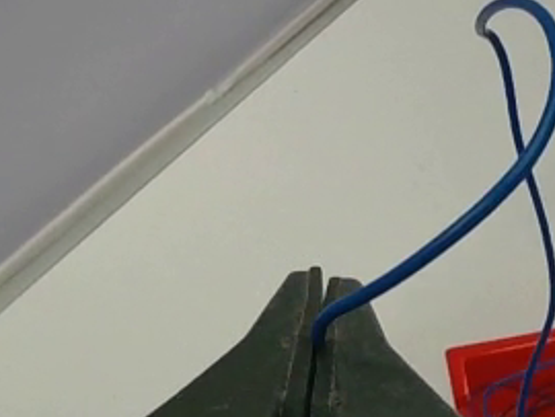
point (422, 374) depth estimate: 54.8 cm
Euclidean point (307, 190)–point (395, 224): 8.7 cm
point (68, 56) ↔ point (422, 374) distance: 37.7 cm
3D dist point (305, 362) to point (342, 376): 0.8 cm
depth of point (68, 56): 66.8 cm
